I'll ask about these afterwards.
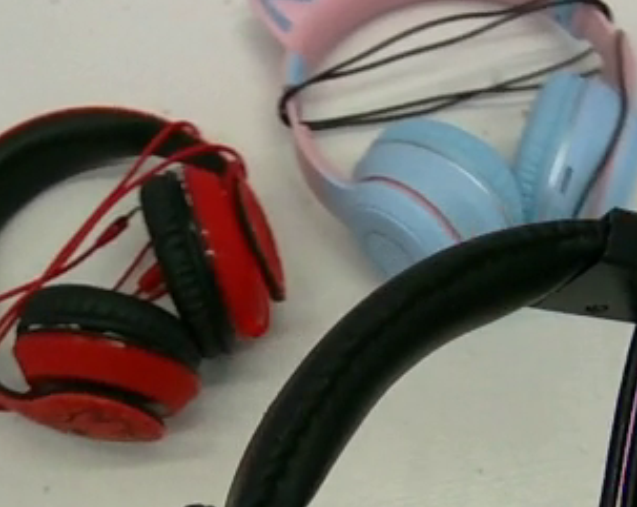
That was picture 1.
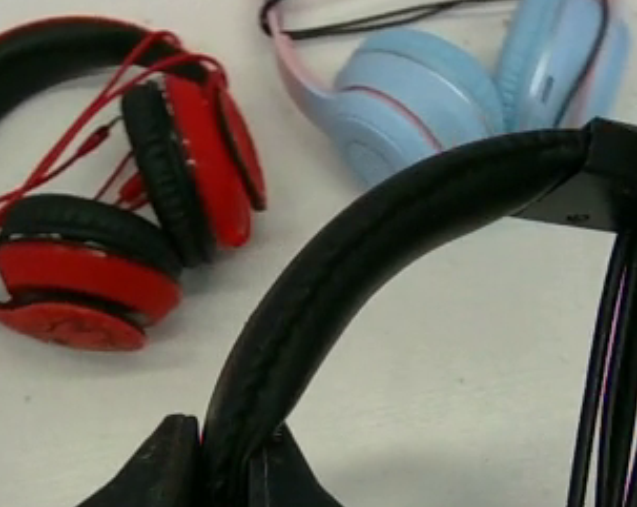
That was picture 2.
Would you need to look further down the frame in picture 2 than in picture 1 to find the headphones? no
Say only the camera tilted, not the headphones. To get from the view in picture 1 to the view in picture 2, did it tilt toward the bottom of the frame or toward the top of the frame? toward the bottom of the frame
